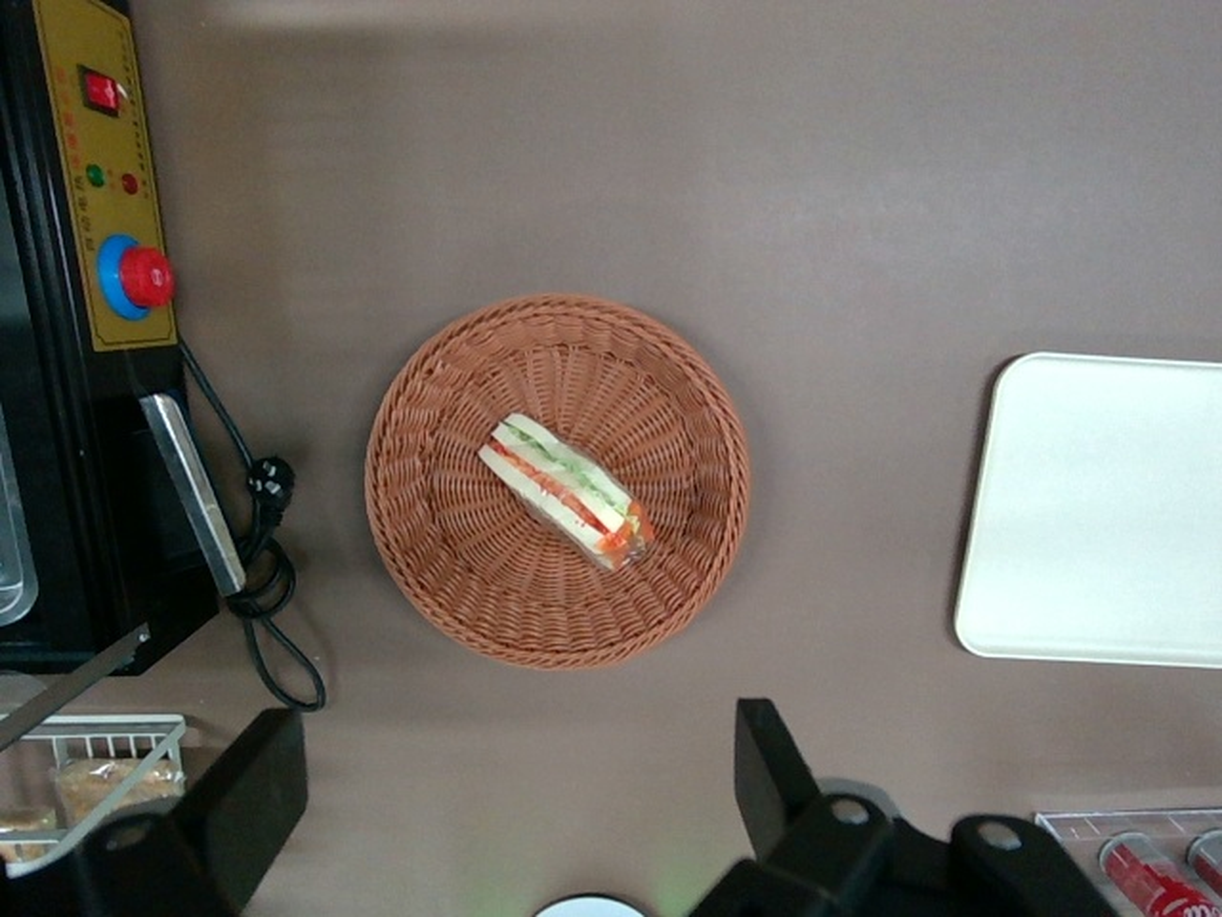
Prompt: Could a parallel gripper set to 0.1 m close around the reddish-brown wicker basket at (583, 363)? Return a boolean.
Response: false

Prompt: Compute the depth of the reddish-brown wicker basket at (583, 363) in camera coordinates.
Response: Its depth is about 586 mm.

